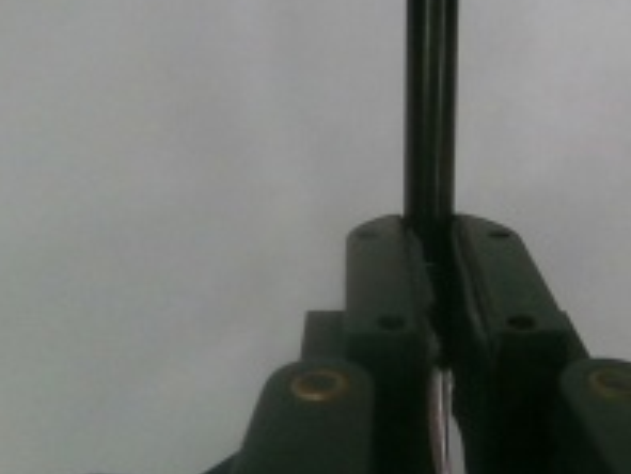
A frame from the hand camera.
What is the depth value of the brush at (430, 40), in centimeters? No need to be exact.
8
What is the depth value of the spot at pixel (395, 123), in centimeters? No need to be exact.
14
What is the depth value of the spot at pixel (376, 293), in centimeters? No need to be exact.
9
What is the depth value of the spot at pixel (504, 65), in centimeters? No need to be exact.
15
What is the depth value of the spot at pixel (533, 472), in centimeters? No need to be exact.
8
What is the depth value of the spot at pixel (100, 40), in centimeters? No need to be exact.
14
